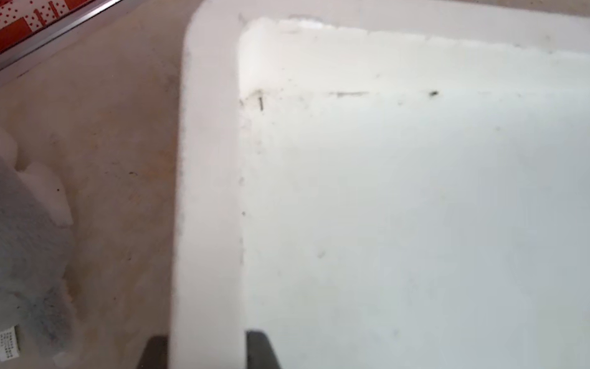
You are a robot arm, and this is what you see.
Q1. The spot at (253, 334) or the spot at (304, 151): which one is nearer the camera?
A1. spot at (253, 334)

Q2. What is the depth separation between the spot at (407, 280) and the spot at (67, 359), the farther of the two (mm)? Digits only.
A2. 153

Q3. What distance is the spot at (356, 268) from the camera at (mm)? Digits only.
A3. 133

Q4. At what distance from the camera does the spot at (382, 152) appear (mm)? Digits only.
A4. 148

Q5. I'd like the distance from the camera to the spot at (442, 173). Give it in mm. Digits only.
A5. 152

